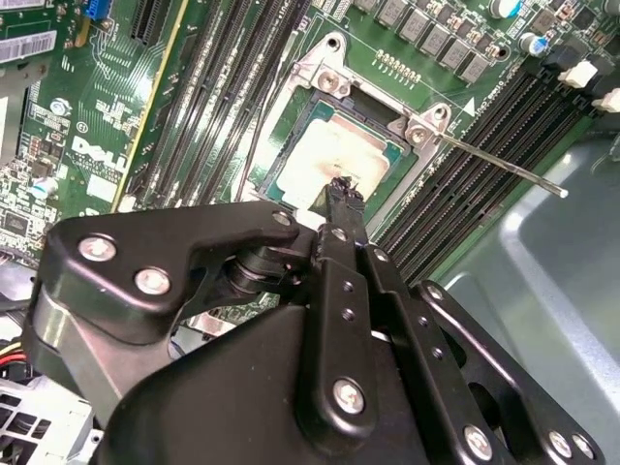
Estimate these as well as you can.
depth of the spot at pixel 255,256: 10.6 cm.
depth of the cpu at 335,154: 17.3 cm.
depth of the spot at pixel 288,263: 11.1 cm.
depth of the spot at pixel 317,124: 16.6 cm.
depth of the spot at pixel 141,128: 14.1 cm.
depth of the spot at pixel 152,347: 6.8 cm.
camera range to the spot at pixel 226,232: 9.4 cm.
